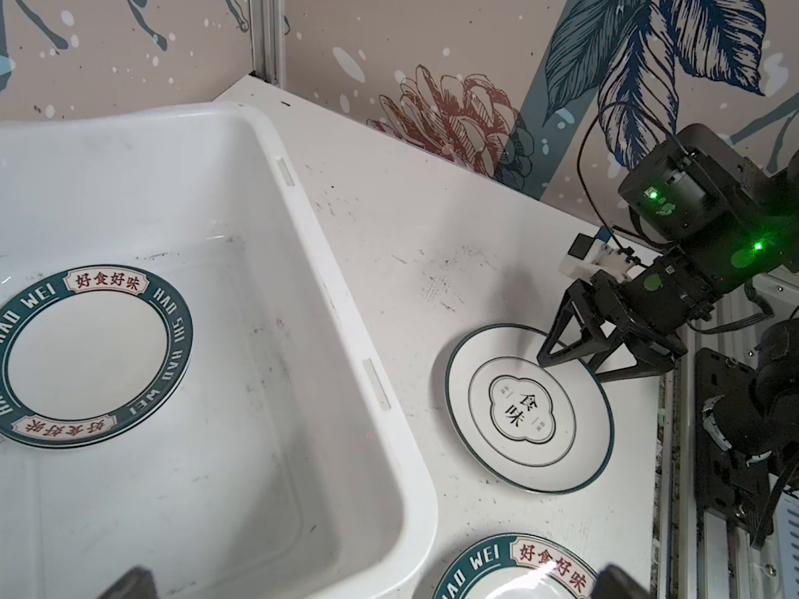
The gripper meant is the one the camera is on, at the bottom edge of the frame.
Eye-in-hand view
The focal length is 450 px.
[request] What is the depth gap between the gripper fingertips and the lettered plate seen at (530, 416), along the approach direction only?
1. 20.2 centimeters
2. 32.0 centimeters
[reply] 2
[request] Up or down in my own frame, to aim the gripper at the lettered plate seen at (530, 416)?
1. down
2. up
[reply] 1
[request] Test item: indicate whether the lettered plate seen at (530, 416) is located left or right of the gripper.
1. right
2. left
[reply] 1
